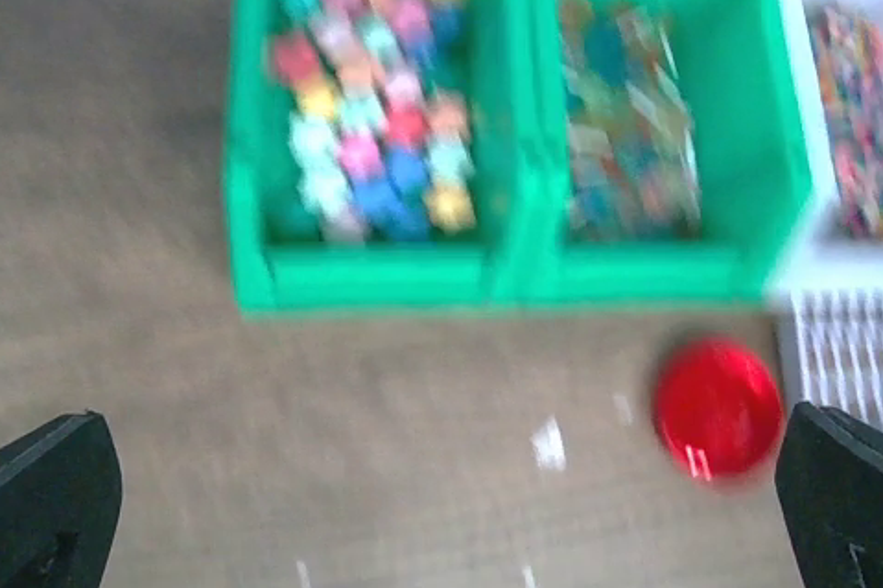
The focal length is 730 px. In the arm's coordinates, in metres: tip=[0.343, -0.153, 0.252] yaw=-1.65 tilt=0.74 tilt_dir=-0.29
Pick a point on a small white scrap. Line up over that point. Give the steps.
Small white scrap: at (544, 441)
Going straight down, the gripper lands at: (345, 418)
Error right in the picture ≈ 0.093 m
Error up in the picture ≈ -0.012 m
Picture right, in the arm's axes = (cos(yaw), sin(yaw)) = (cos(-1.65), sin(-1.65)) = (-0.079, -0.997)
Picture up, in the arm's axes = (-sin(yaw), cos(yaw)) = (0.997, -0.079)
Move = error right × picture right + error up × picture up = 0.093 × (-0.079, -0.997) + (-0.012) × (0.997, -0.079) = (-0.019, -0.092) m
Goal = tip + move = (0.343, -0.153) + (-0.019, -0.092) = (0.324, -0.245) m
Distance to move = √((-0.019)² + (-0.092)²) = 0.094 m
Lined up already (within 0.02 m)? 0.094 ≥ 0.02, so no
